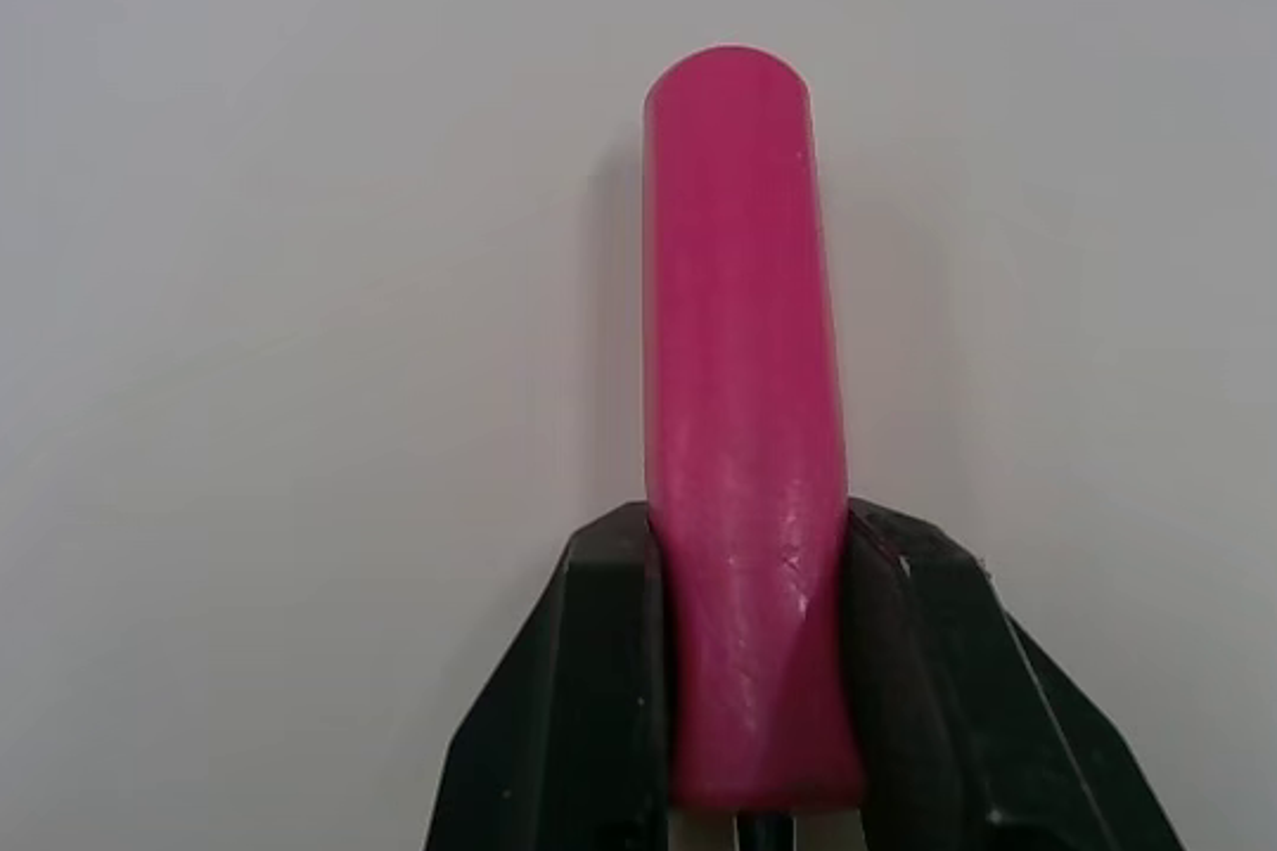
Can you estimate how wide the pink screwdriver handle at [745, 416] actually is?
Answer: 1.9 cm
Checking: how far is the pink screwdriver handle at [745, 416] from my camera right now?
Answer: 9.0 cm
